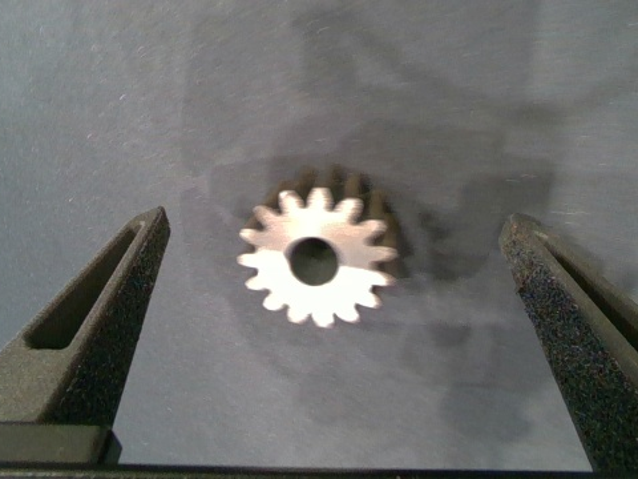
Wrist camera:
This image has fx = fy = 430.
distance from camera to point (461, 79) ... 0.12 m
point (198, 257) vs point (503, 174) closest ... point (503, 174)
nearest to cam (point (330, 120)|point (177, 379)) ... point (330, 120)
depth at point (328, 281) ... 0.12 m
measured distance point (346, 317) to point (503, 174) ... 0.06 m
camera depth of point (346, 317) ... 0.12 m
